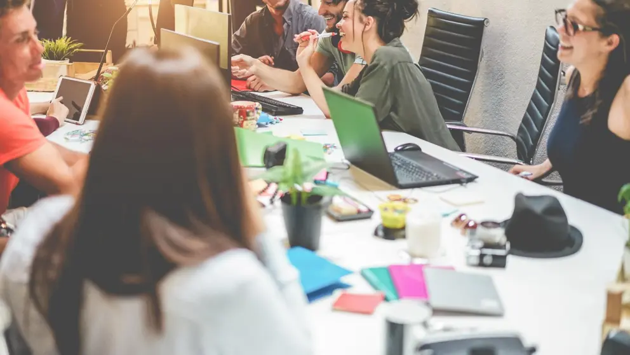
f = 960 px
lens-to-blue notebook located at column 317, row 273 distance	2.39 m
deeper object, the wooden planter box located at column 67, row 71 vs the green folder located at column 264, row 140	The wooden planter box
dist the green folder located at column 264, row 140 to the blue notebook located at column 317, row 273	0.98 m
